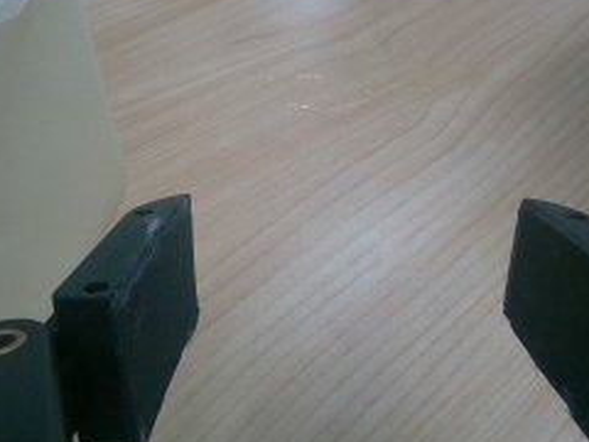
Need to know the nearer one: point (x=327, y=65) or point (x=94, y=391).
Point (x=94, y=391)
What is the direct line distance between point (x=396, y=87) and point (x=148, y=92) (centimetres)? Round it.
11 cm
Would you say point (x=148, y=92) is behind point (x=202, y=18), depth-wise, from the camera's view? Yes or no?
No
